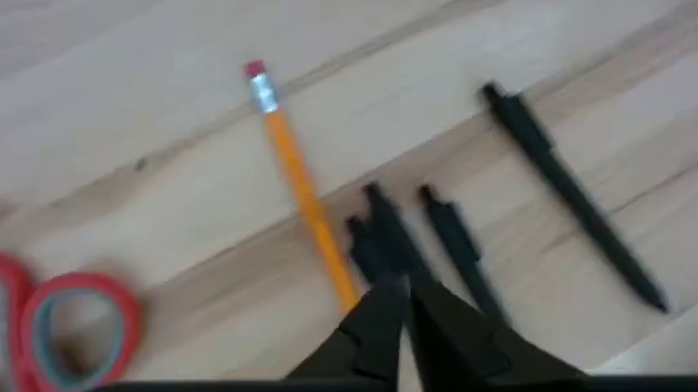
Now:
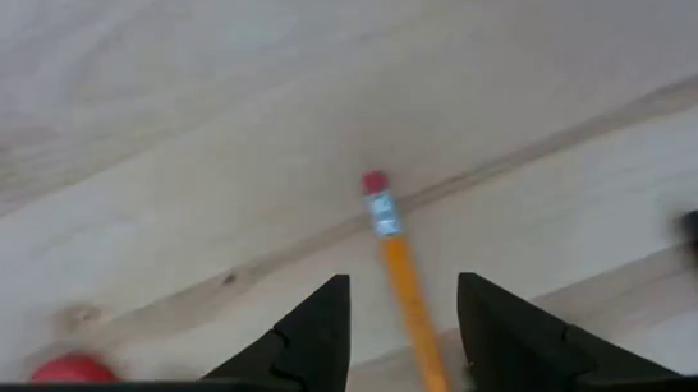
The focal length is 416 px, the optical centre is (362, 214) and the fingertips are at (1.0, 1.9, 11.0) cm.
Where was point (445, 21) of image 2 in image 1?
out of view
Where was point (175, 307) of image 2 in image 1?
[90, 195]
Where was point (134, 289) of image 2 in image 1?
[48, 182]
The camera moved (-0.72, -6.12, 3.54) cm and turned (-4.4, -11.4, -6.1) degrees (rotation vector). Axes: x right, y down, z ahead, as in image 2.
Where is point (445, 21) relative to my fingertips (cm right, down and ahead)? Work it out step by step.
Match in image 1: out of view, so can't triangulate
Estimated depth ~ 11.9 cm
Right of the camera = (x - centre x) * depth / focal length = (445 - 362) * 11.9 / 416 = 2.4 cm
Down from the camera = (y - centre y) * depth / focal length = (21 - 214) * 11.9 / 416 = -5.5 cm
From the fingertips = (right, down, depth) - fingertips = (2.4, -5.5, 11.9) - (1.0, 1.9, 11.0) = (1.4, -7.4, 0.9) cm
Between the fingers? no
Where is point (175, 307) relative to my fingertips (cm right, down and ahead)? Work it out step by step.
Match in image 1: (90, 195)
Lens distortion: small
With the camera's turn undone = (90, 195) rotated by (4.4, 11.4, 6.1) degrees = (199, 144)
Parallax in y = 144 - 307 = -163 px
Pixels from centre = 144 - 214 = -70 px
Depth = (focal length * move down - pixels from centre * move ahead) / parallax = (416 * (-6.12) - (-70) * 3.54) / (-163) = (-2545.92 - (-247.8)) / (-163) = -2298.12 / (-163) = 14.1 cm
Right of the camera = (x - centre x) * depth / focal length = (175 - 362) * 14.1 / 416 = -6.3 cm
Down from the camera = (y - centre y) * depth / focal length = (307 - 214) * 14.1 / 416 = 3.2 cm
From the fingertips = (right, down, depth) - fingertips = (-6.3, 3.2, 14.1) - (1.0, 1.9, 11.0) = (-7.3, 1.3, 3.1) cm
Between the fingers? no
